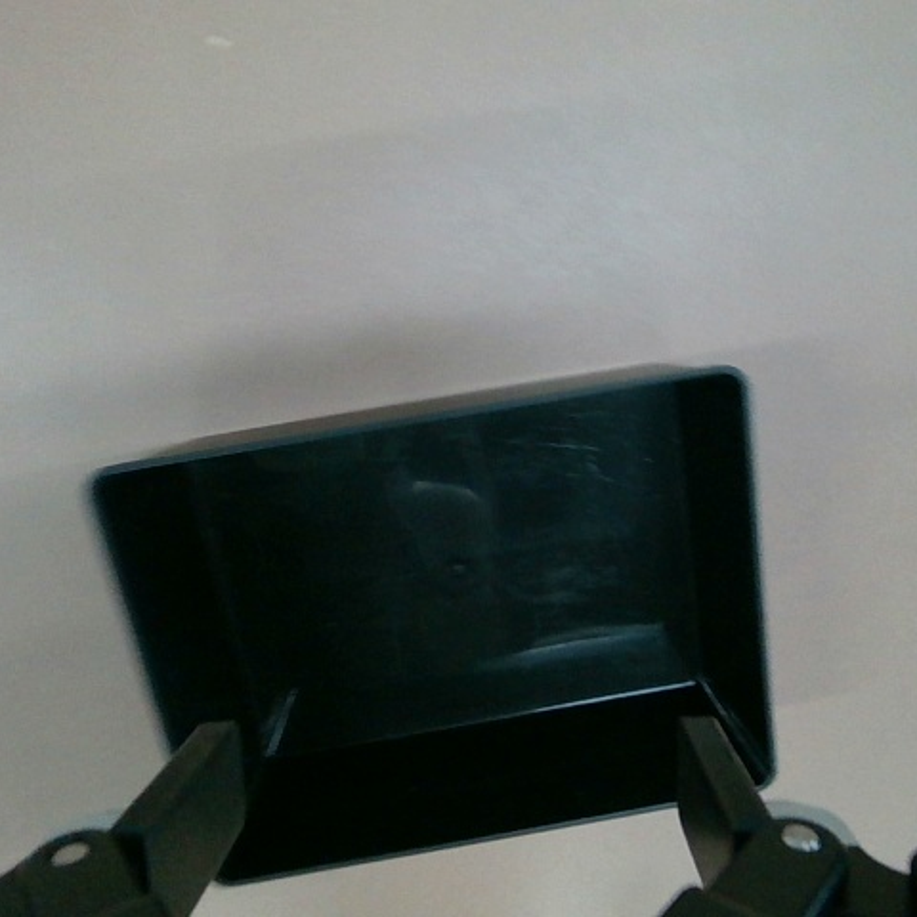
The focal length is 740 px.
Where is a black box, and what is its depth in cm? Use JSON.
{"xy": [732, 554], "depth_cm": 41.4}
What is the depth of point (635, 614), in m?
0.468
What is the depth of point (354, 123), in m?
0.409
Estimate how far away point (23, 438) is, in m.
0.439
